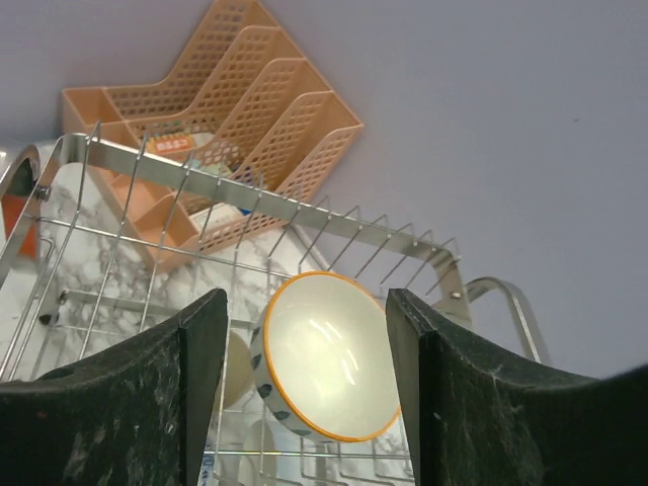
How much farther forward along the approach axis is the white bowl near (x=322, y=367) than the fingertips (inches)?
about 0.8 in
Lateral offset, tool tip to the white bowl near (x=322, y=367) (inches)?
right by 0.2 in
